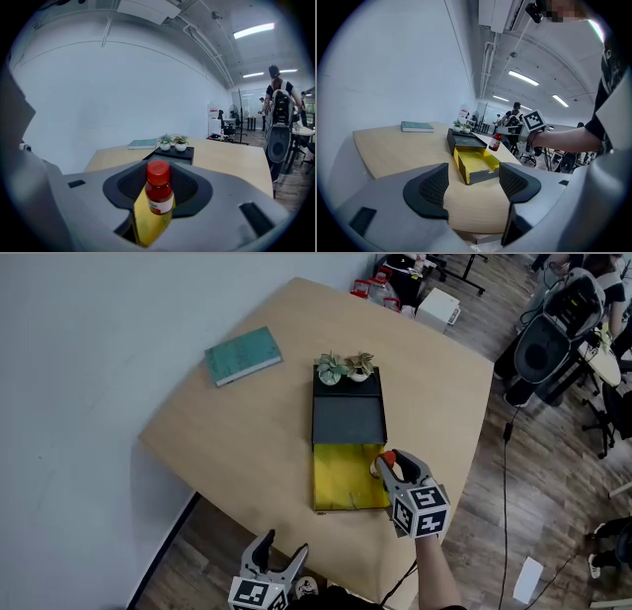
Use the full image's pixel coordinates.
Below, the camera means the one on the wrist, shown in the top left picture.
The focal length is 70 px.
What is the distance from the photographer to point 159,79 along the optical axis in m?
1.022

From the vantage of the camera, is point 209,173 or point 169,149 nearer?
point 209,173

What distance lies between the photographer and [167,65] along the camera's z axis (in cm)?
110.2

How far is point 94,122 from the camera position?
24.59 inches

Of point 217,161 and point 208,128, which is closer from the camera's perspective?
point 217,161

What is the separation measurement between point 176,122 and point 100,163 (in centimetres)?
111.3

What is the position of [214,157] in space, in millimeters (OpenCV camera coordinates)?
(344, 200, 359)

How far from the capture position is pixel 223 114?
296.8cm

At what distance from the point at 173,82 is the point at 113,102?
1.007 metres

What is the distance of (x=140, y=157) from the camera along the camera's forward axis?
487 mm

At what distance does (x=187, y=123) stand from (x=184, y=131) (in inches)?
6.92

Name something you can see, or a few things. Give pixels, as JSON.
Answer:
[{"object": "small bottle", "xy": [159, 194]}]

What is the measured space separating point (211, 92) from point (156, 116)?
232.1 cm

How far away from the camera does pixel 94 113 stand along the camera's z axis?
620 mm

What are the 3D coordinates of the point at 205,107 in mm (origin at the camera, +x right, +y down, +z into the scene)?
(1322, -478, 1794)

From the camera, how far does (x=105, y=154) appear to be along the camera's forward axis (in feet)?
1.718

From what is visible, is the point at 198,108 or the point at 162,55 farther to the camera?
the point at 198,108

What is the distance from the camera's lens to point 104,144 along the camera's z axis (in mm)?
678
